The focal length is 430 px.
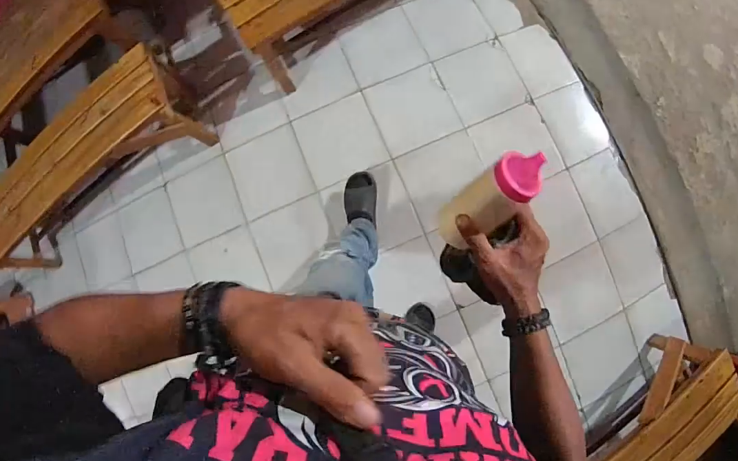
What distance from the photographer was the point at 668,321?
4.325ft

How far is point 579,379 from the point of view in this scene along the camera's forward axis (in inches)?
55.47

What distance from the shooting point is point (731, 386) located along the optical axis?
2.888 ft

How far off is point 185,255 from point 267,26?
96.4 centimetres

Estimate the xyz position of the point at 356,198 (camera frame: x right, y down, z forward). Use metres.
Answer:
(-0.043, -0.109, 1.457)

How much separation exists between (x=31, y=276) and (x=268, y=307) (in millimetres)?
2086

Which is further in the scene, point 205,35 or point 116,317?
point 205,35

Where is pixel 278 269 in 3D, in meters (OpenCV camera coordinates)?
(-0.332, 0.146, 1.530)

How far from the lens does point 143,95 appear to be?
3.901ft

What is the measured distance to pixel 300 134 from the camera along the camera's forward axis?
1.542 metres

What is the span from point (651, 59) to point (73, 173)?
93.93 inches

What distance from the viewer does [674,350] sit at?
107.0 cm

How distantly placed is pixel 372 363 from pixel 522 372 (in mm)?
286

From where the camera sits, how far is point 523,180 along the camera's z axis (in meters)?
0.430

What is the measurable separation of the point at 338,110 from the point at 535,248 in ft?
3.969

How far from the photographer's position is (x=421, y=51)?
1.496m

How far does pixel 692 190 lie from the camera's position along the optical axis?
140.0 cm

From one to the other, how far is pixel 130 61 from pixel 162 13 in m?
0.563

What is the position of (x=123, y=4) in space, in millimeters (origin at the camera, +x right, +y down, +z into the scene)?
(-1064, -931, 1390)
